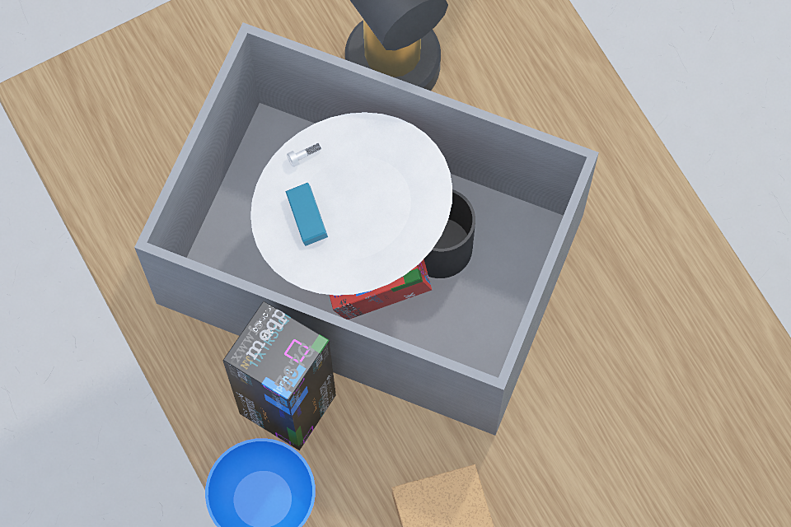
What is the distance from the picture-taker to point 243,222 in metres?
1.972

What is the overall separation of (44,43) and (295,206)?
128.4cm

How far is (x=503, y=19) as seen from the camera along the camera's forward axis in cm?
205.6

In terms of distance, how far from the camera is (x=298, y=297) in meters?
1.944

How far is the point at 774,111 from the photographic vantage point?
2950 millimetres

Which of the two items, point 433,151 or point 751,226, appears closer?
point 433,151

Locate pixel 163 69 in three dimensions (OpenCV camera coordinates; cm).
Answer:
(-25.4, -21.3, 203.7)

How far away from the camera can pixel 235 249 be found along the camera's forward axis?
77.24 inches

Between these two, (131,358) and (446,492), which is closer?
(446,492)

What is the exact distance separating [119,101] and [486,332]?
476 mm

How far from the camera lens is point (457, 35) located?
6.724 ft

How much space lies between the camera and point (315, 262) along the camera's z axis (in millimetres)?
1821

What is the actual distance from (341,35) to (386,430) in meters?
0.451

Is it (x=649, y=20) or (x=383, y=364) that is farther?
(x=649, y=20)

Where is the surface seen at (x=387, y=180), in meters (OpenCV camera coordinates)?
(-0.008, -0.082, 1.850)

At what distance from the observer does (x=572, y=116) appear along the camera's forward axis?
2016 mm

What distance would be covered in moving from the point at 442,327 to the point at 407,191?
0.170 meters
